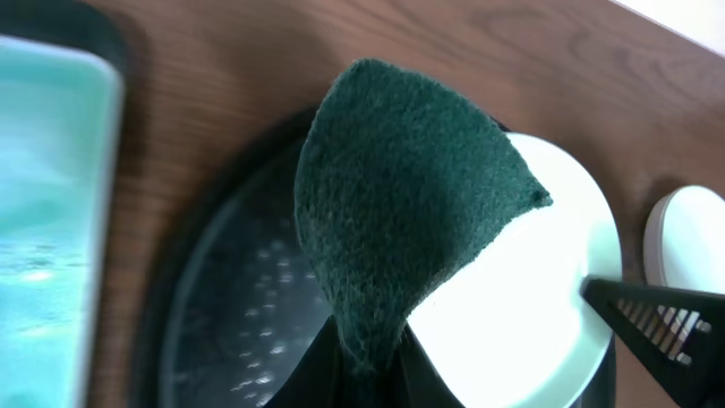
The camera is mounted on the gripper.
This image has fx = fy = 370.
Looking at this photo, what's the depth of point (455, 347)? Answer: About 24.3 cm.
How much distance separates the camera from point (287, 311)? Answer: About 22.4 cm.
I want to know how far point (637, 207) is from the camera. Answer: About 40.8 cm.
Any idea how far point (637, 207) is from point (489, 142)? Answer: About 41.0 cm.
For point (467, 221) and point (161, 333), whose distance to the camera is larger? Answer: Point (161, 333).
